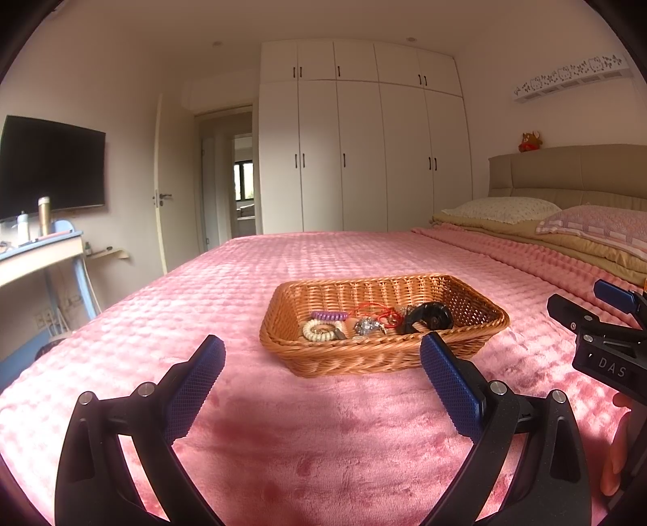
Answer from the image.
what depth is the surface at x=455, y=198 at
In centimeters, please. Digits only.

216.3

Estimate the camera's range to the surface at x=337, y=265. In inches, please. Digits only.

27.8

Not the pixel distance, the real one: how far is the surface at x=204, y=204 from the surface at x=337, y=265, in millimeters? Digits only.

3637

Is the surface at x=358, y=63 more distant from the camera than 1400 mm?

yes

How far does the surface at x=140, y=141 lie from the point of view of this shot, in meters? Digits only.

1.503

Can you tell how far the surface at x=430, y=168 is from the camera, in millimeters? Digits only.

2083

